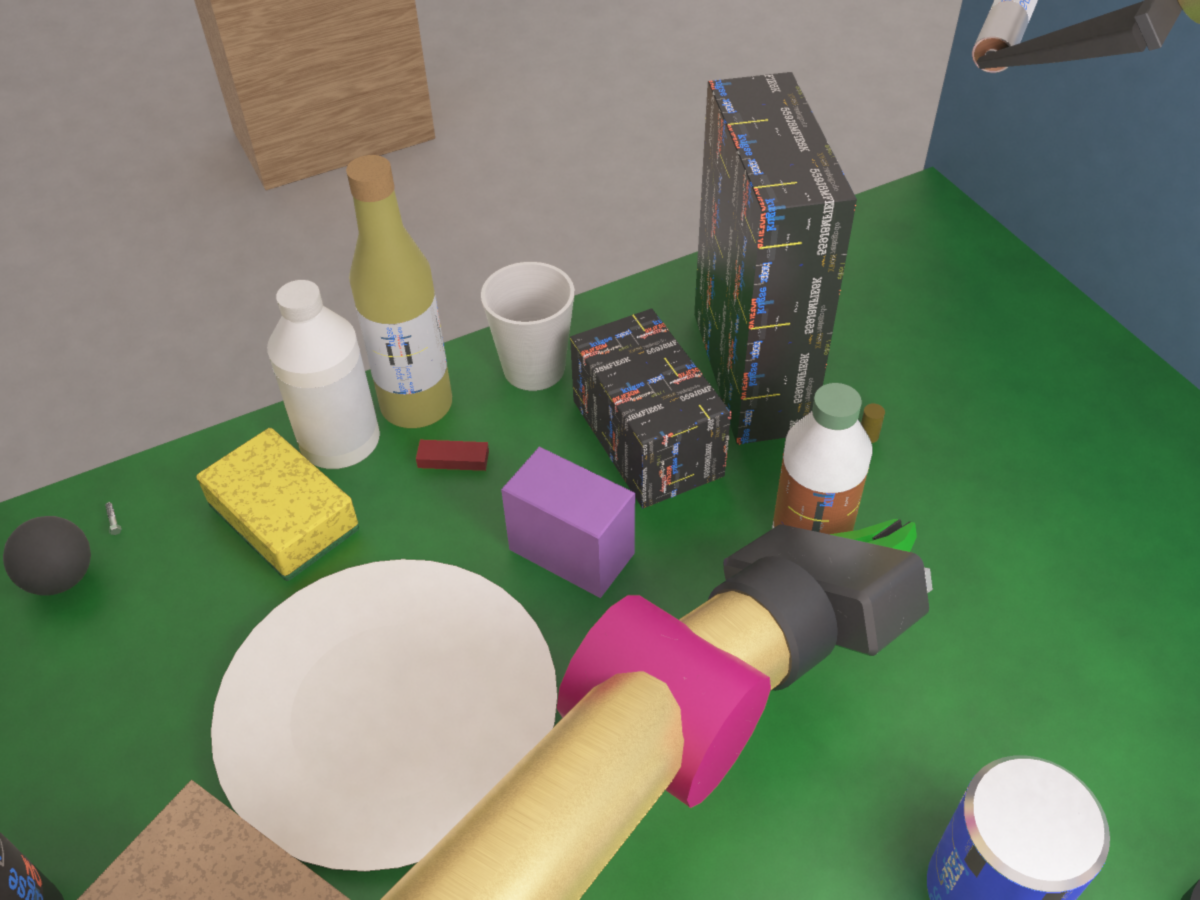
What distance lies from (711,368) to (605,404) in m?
0.141

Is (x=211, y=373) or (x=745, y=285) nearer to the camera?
(x=745, y=285)

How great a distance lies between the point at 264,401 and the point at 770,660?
1.373m

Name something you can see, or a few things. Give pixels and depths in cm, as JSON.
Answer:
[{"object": "sponge", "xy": [279, 503], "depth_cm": 84.5}, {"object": "block", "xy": [570, 521], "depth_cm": 78.3}]

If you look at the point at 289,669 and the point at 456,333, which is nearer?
the point at 289,669

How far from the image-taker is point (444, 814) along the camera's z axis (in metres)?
0.716

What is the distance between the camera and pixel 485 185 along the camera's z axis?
220.2 cm

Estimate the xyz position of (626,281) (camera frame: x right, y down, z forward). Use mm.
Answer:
(24, -153, 1052)

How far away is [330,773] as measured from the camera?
743mm

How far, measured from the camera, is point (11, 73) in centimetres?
249.1

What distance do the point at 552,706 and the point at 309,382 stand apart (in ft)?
0.962

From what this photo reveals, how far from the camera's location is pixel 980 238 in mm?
1082

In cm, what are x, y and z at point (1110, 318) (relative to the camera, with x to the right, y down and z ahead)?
(44.4, -11.4, 100.8)

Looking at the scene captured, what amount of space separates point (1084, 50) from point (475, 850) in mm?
452

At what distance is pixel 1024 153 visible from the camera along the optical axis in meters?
1.034

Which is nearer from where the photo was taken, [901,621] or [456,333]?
[901,621]

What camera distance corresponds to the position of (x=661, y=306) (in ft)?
3.377

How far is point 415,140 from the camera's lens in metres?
2.279
